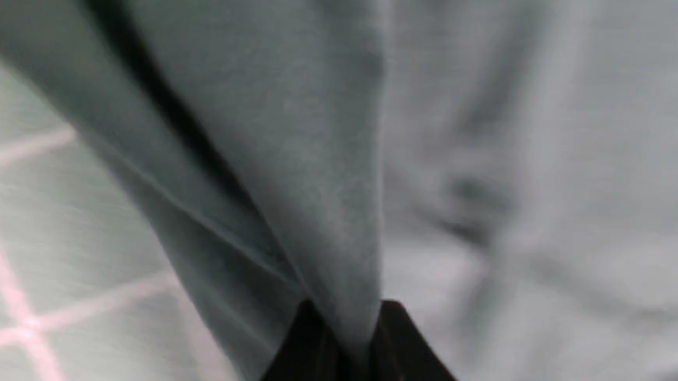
Q1. What is the distance between the camera and the surface at column 154, row 241 in millimeters? A rough figure will do.
A1. About 202 mm.

Q2. Who's farther from the camera here, the surface at column 455, row 348 or the surface at column 549, row 33?
A2. The surface at column 455, row 348.

Q3. the depth at the surface at column 438, row 27 in millimeters? A rough figure will do.
A3. About 193 mm.

Q4. So is the surface at column 676, row 312 further from the camera than 200 mm, would you say? (yes/no)
A4. Yes.

Q5. Estimate the distance between the camera and the surface at column 524, row 214. Give it in millimeters. A rough figure will do.
A5. About 225 mm.

Q6. How far away from the viewer does the surface at column 517, row 352 sit in millimeters? A rough figure will do.
A6. About 250 mm.

Q7. Work out how far the surface at column 154, row 241 is from the surface at column 517, row 352. Give it in millimeters. A rough figure will do.
A7. About 131 mm.

